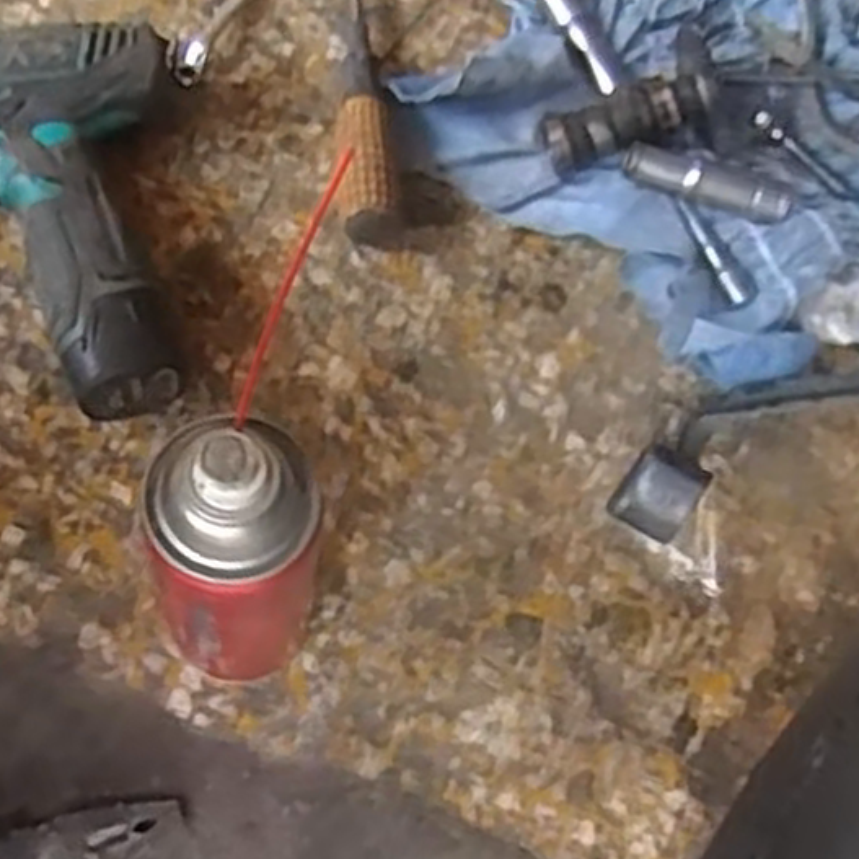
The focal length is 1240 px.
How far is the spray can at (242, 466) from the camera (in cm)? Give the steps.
Edges: (332, 167), (288, 658)
Real size ≈ 17.8 cm
Size in pixels = √((332 − 288)² + (658 − 167)²) = 493 px
Distance = focal length × real size ÷ size in pixels = 1240 × 17.8 ÷ 493 = 44.8 cm
